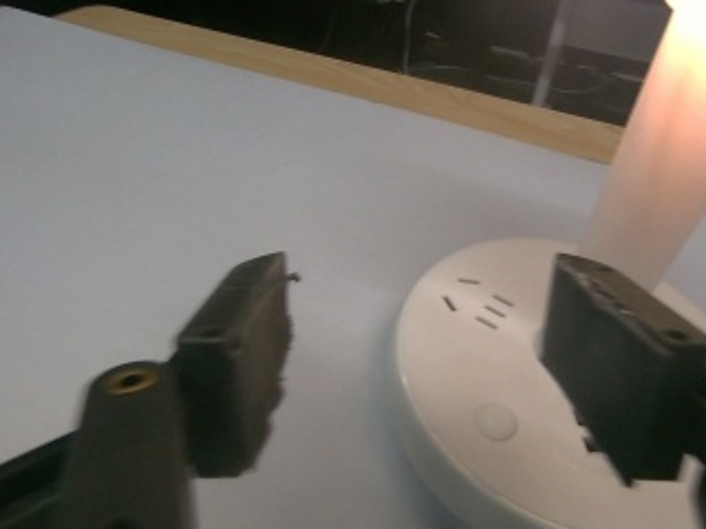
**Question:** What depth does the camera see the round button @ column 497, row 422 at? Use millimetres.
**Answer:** Looks like 138 mm.

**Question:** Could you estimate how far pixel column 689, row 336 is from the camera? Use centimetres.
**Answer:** 6.6 cm from the camera.

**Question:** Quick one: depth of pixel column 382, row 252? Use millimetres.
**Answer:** About 231 mm from the camera.

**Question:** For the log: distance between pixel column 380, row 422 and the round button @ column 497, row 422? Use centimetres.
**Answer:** They're about 4.6 cm apart.

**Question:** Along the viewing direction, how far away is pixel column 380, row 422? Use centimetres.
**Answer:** Somewhere near 16.9 cm.

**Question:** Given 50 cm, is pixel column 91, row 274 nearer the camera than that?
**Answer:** Yes

